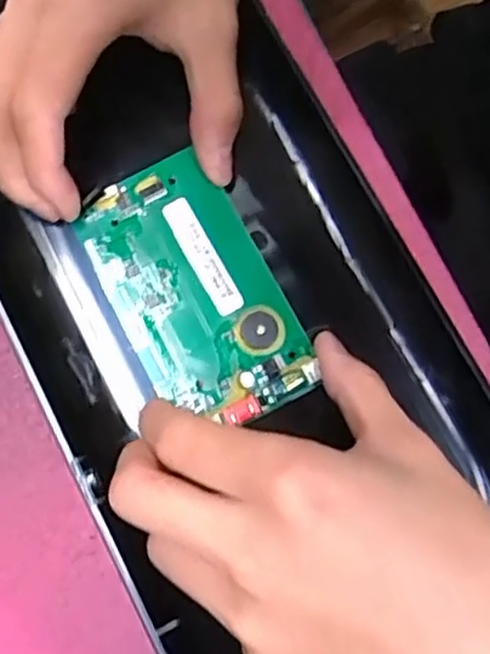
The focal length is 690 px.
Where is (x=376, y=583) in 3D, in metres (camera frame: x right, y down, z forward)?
(0.034, 0.067, 0.190)

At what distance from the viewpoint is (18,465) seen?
0.267m

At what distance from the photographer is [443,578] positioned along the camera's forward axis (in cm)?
19.1

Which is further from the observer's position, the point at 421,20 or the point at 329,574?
the point at 421,20

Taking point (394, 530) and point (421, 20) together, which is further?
point (421, 20)

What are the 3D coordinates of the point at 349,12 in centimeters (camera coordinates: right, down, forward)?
(12.3, -36.9, 80.6)

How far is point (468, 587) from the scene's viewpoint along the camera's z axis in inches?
7.55

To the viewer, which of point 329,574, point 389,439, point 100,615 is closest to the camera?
point 329,574

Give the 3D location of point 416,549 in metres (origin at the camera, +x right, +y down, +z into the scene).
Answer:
(0.045, 0.059, 0.192)

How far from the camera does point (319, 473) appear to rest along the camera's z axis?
0.197m

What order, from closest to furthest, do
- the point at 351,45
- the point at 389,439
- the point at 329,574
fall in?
the point at 329,574, the point at 389,439, the point at 351,45

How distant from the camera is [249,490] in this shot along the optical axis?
0.200m

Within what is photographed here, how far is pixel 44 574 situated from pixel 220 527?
98mm

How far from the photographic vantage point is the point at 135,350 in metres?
0.268

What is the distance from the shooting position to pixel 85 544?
26.5 cm

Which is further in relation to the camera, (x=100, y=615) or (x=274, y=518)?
(x=100, y=615)

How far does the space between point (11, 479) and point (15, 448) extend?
12 millimetres

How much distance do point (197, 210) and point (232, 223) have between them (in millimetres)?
15

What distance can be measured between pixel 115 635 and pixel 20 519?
0.182ft

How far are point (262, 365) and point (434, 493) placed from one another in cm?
8.2

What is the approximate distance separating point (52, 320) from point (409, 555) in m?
0.157

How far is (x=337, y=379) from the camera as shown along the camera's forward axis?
252 millimetres

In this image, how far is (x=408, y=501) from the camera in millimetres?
200
